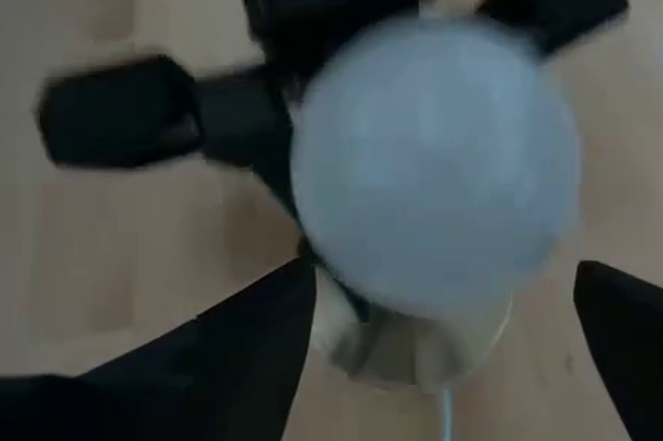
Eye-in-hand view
- Does the hand have to go higher or lower in its camera image to point at the lightbulb at [434, 166]? Answer in a sentence.
- It has to go up to point at the lightbulb at [434, 166].
- how much do we shift the wrist sideways to center the fingers on the lightbulb at [434, 166]
[centimeters] Tell me briefly.
- Maybe 0.4 centimetres left.
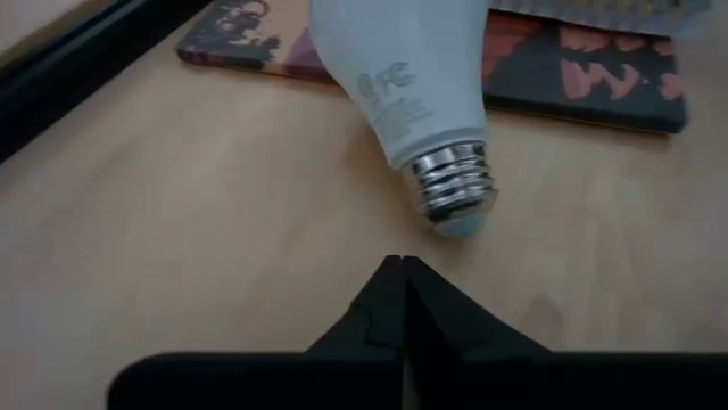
- Does the hand have to go higher or lower in its camera image to point at the smooth frosted white lightbulb at [400, 70]? Answer in a sentence.
- It has to go up to point at the smooth frosted white lightbulb at [400, 70].
- how much do we shift the wrist sideways to center the fingers on the smooth frosted white lightbulb at [400, 70]
[centimeters] Tell me briefly.
- Maybe 0.2 centimetres left.
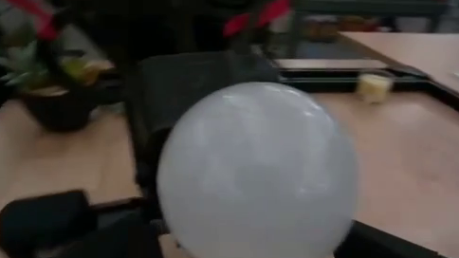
- Does the hand have to go higher or lower in its camera image to point at the frosted dome at [256, 177]? Answer in a sentence.
- It has to go up to point at the frosted dome at [256, 177].
